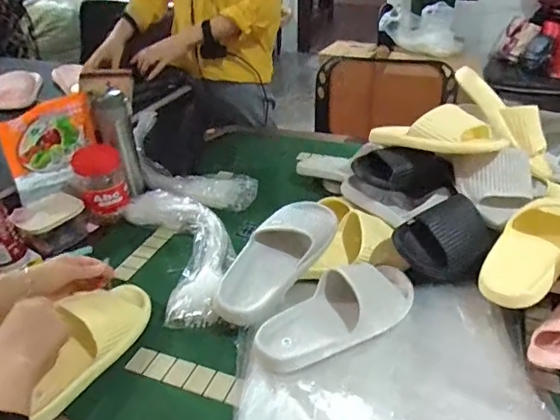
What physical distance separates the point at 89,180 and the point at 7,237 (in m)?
0.18

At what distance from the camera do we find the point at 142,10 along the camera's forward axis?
47.85 inches

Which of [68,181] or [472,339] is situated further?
[68,181]

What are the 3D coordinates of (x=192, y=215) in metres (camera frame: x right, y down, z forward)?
(-0.160, 0.011, 0.856)

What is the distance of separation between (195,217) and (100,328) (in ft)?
0.88

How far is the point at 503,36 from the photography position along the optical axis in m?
2.12

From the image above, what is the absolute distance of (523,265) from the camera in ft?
1.98

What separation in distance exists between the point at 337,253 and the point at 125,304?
336 millimetres

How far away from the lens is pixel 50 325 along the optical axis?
1.728 feet

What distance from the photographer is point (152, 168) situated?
3.288 feet

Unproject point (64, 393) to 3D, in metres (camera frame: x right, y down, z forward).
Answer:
(-0.264, 0.225, 0.580)

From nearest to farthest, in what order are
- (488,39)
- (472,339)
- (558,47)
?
(472,339) → (558,47) → (488,39)

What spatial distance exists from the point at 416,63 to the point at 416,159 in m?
1.35

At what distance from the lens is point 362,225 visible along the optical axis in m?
0.73

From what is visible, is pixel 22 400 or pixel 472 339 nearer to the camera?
pixel 22 400

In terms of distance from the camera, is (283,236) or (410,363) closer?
(410,363)

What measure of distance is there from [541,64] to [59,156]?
1969 mm

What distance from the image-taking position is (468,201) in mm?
702

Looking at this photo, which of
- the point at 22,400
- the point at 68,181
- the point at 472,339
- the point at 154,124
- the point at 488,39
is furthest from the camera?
the point at 488,39

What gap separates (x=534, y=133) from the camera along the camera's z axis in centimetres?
76.8

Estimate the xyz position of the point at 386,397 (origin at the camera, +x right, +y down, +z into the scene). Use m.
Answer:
(0.122, 0.215, 0.527)

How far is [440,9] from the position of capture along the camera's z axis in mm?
1952

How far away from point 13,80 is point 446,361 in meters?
1.12
